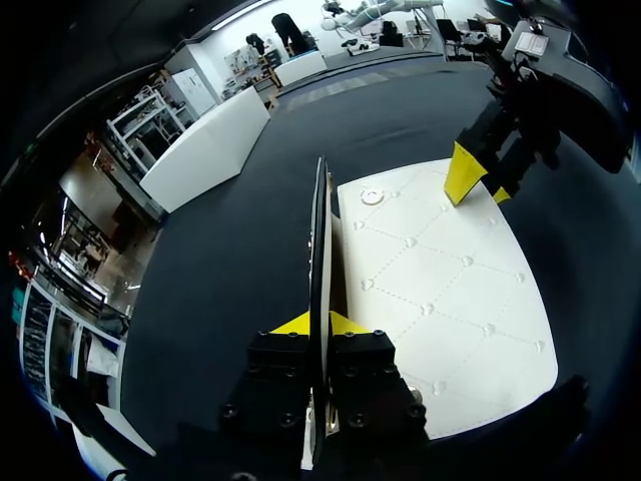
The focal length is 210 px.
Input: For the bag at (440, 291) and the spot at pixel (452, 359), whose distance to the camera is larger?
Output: bag at (440, 291)
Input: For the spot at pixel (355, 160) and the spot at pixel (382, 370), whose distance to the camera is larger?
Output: spot at pixel (355, 160)
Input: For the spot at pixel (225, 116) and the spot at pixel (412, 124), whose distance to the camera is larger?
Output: spot at pixel (225, 116)
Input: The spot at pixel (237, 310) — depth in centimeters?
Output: 22.9
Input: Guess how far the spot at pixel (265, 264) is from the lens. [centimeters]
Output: 25.5
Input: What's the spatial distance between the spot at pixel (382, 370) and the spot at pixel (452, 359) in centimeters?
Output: 5.4
